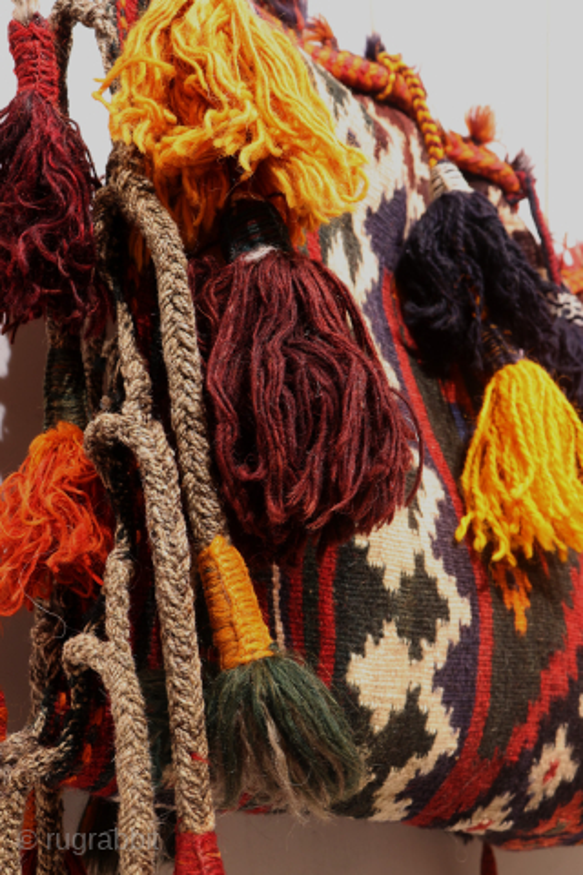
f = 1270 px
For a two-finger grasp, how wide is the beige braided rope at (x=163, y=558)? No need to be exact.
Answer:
I'd estimate 1 cm.
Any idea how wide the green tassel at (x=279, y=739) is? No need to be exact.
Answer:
Looks like 5 cm.
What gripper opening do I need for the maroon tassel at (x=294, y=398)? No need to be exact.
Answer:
About 6 cm.
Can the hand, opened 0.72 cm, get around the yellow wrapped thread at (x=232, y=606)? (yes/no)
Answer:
no
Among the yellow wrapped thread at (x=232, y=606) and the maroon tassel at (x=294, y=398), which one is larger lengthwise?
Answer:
That's the maroon tassel.
